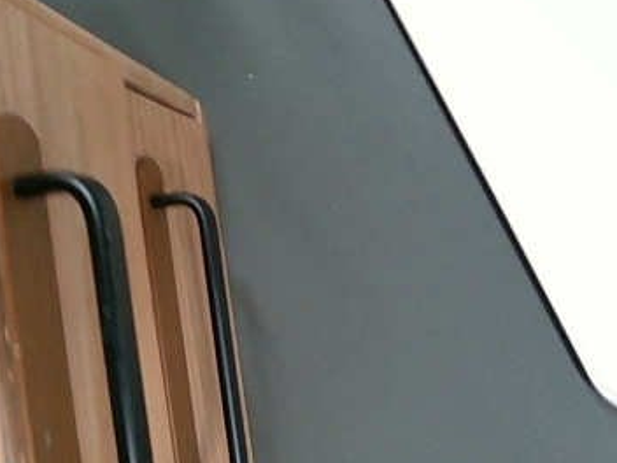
Query: Looking at this photo, what's the depth of the thin black bar handle seen at (116, 397)? Roughly is fine.
Result: 23 centimetres
Query: Looking at this photo, what's the depth of the spot at (179, 293)? Roughly is fine.
Result: 37 centimetres
Query: Which is the more distant of the spot at (179, 139) and the spot at (291, 318)?
Result: the spot at (291, 318)
